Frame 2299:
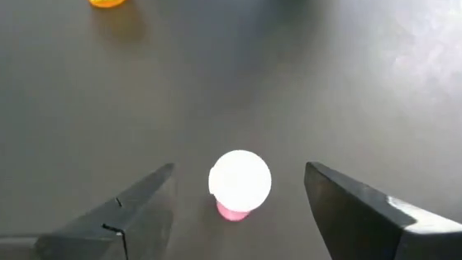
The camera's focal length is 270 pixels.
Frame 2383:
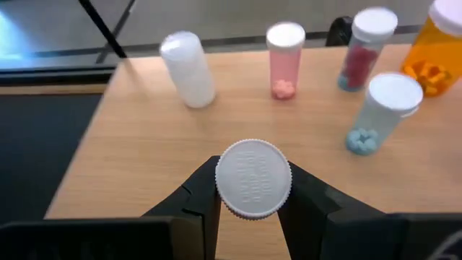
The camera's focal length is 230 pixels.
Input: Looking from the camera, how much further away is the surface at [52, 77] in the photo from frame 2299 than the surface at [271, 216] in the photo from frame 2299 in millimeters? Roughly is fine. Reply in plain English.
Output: 42 millimeters behind.
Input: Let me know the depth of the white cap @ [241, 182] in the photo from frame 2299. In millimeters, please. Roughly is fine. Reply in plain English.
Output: I'd estimate 118 millimeters.
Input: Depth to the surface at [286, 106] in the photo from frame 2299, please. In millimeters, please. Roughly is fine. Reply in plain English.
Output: The surface at [286, 106] in the photo from frame 2299 sits about 212 millimeters away.
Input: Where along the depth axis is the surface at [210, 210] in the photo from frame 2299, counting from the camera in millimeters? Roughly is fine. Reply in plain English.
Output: It's 175 millimeters away.
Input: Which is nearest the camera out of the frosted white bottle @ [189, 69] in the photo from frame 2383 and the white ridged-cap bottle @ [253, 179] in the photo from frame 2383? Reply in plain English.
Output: The white ridged-cap bottle is closer to the camera.
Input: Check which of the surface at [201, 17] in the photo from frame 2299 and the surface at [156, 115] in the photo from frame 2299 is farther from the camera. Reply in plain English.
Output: That would be the surface at [201, 17] in the photo from frame 2299.
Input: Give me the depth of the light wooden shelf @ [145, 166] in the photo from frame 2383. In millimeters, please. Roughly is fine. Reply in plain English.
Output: Maybe 198 millimeters.
